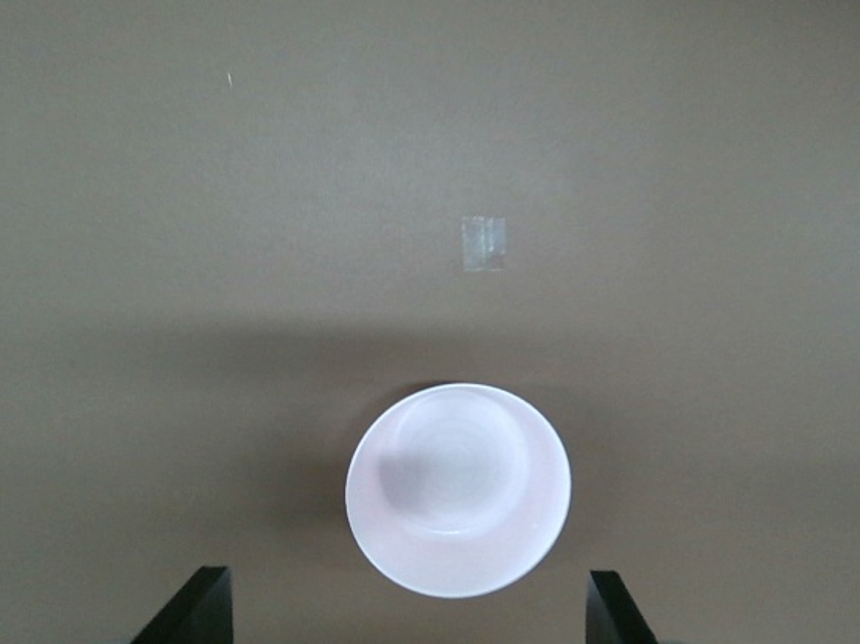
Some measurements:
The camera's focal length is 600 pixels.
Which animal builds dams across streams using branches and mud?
Beavers build dams across streams using branches and mud.

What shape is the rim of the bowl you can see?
The rim of the bowl is round.

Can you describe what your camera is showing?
I see a pale, pinkish-white bowl on a plain brownish-grey surface, with a small clear patch like tape beyond it and two dark gripper fingers at the bottom edge.

From the fingertips, how far forward (along the gripper axis) is the pink bowl near [459, 492] in millimetres?
199 millimetres

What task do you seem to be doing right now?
I seem to be reaching toward a bowl, perhaps to pick it up.

